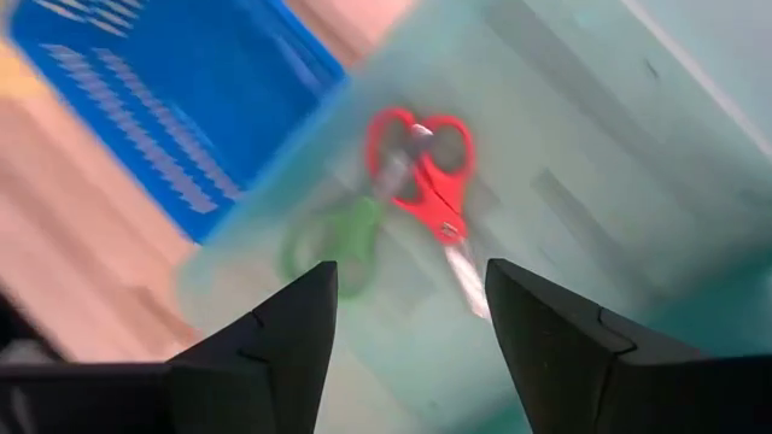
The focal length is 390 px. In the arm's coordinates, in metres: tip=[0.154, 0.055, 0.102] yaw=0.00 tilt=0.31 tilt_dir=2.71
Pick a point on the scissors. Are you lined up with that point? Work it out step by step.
Scissors: pixel (436, 209)
Spot straight below the gripper: (461, 202)
Offset right in the picture ~ -0.013 m
Offset up in the picture ~ -0.004 m
Picture right, in the arm's axes = (cos(yaw), sin(yaw)) = (cos(0.00), sin(0.00)) = (1.000, 0.000)
Picture up, in the arm's axes = (-sin(yaw), cos(yaw)) = (0.000, 1.000)
Move = offset right * picture right + offset up * picture up = -0.013 * (1.000, 0.000) + (-0.004) * (0.000, 1.000) = (-0.013, -0.004) m
New position = tip + move = (0.154, 0.055) + (-0.013, -0.004) = (0.141, 0.051) m
Distance to move = sqrt((-0.013)**2 + (-0.004)**2) = 0.014 m
Lined up (within 0.02 m)? 0.014 < 0.02, so yes
